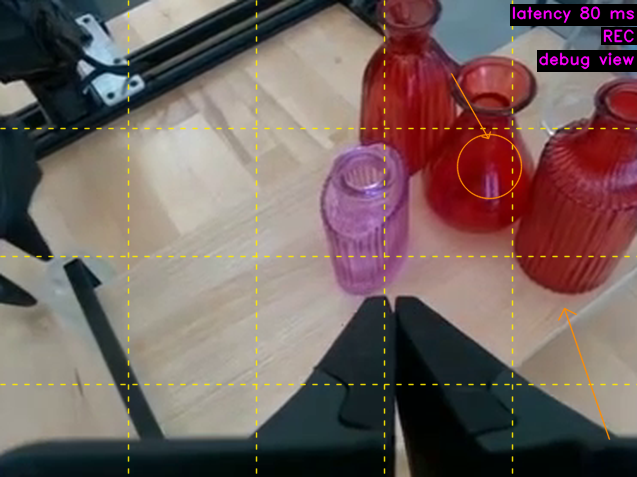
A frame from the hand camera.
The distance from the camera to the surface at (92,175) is 62.8 centimeters.
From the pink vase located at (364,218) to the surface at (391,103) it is 9.1 centimeters.
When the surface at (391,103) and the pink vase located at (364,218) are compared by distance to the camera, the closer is the pink vase located at (364,218).
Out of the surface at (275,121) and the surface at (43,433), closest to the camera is the surface at (43,433).
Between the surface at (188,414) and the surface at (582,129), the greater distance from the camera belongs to the surface at (188,414).
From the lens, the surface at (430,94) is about 33.7 centimeters away.
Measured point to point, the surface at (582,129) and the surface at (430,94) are 10.5 centimeters apart.
